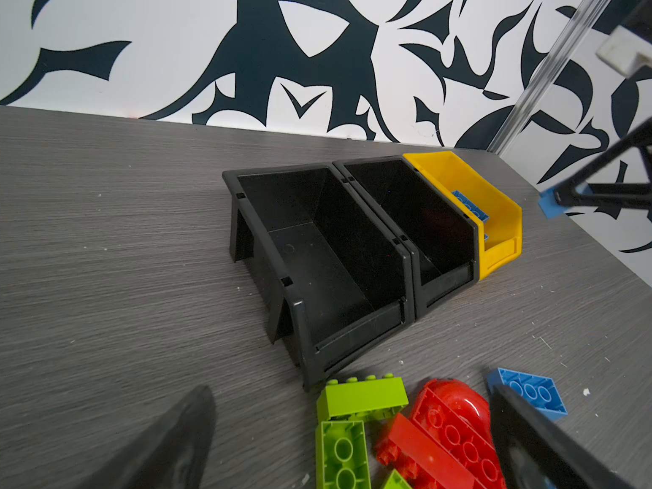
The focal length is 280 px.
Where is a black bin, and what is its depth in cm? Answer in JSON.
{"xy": [328, 262], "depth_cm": 32.7}
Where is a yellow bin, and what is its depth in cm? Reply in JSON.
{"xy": [444, 167], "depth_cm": 46.8}
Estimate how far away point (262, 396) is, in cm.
21.8
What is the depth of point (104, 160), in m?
0.331
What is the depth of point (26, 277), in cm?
22.3
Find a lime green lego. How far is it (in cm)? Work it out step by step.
Pixel: (342, 465)
Edge pixels: (316, 464), (368, 463)
Apparent size = sqrt((368 - 316)**2 + (464 - 463)**2) = 52 px
Actual size ~ 3.5 cm
Distance = focal length * actual size / apparent size = 280 * 3.5 / 52 = 18.8 cm
